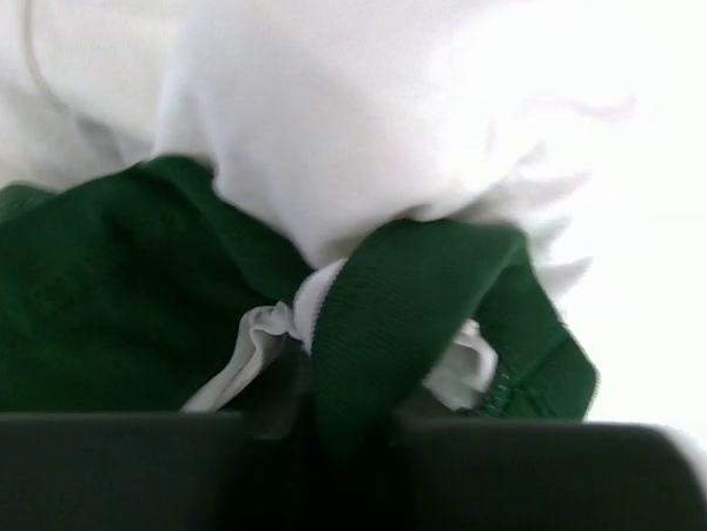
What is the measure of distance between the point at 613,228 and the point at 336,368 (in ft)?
0.324

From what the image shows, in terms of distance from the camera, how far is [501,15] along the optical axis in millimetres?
101

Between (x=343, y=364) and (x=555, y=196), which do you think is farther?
(x=555, y=196)

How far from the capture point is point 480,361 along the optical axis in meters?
0.108

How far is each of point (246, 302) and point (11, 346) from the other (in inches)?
2.52

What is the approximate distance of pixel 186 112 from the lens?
0.364 ft

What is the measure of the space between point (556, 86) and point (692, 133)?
0.042 meters

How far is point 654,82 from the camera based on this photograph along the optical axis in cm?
11.8

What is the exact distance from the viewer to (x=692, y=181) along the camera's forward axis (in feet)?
0.419

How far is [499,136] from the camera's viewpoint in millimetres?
112

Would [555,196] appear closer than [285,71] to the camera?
No

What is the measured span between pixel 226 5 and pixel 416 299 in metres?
0.075

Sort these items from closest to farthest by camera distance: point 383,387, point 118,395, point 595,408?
point 383,387 → point 118,395 → point 595,408

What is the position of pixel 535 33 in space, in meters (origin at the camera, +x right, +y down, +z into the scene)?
(0.042, -0.054, 0.106)

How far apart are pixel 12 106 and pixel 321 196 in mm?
93

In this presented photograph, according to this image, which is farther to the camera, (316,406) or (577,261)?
(577,261)

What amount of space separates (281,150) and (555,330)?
0.269 feet

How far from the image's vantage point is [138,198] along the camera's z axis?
123 millimetres

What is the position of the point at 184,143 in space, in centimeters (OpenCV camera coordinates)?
(-4.3, -3.1, 11.7)

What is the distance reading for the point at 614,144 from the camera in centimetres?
12.5

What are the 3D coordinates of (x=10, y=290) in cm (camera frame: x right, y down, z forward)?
(-9.2, 0.7, 12.1)

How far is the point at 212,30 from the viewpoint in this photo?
10.1 centimetres

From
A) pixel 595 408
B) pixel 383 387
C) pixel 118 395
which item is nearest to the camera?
pixel 383 387
